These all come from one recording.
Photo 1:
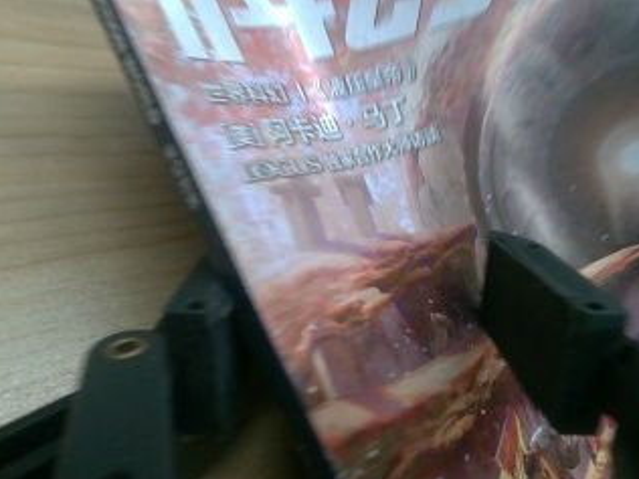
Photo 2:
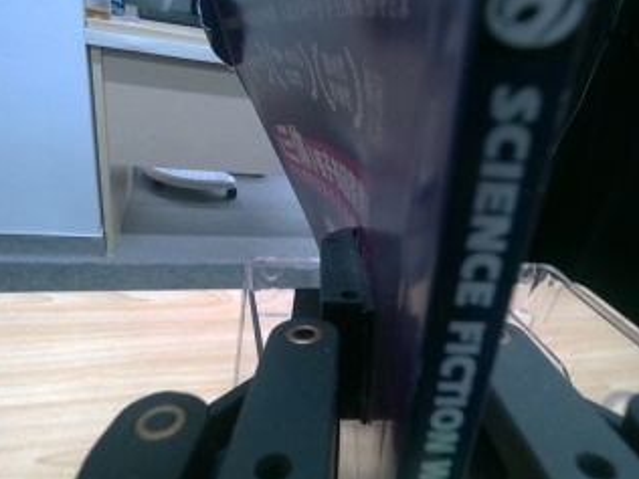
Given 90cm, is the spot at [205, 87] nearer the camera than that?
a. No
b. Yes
a
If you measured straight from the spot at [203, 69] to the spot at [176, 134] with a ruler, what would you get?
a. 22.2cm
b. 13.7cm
a
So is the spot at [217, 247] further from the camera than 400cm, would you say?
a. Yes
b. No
b
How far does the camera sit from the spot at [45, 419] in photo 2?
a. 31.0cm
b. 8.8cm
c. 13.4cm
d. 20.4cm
a
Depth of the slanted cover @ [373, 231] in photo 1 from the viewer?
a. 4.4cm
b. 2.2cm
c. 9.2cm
c
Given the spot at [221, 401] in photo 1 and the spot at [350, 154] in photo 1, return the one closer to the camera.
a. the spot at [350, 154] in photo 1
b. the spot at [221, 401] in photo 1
b
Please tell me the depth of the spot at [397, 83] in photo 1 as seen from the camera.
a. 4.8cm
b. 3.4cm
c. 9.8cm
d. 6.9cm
c
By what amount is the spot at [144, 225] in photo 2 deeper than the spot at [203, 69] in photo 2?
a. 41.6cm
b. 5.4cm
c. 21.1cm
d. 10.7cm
a
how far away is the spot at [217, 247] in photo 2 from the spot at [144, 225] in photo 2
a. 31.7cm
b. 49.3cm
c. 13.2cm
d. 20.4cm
a
